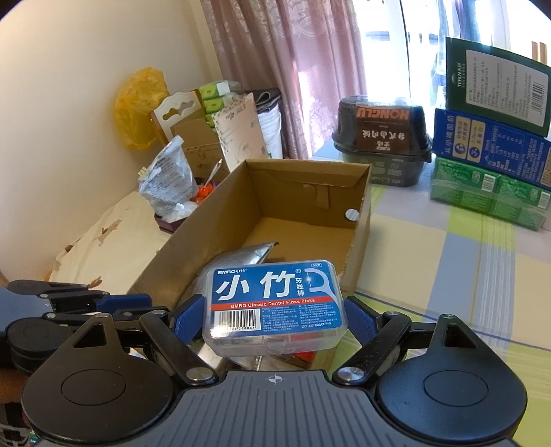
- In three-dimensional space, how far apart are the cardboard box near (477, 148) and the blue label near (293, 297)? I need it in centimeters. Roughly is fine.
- It comes to 42 cm.
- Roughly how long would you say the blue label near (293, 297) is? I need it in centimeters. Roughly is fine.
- It's about 6 cm long.
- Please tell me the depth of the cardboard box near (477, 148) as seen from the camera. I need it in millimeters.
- Roughly 314 mm.
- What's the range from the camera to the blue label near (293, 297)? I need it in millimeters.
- Maybe 126 mm.
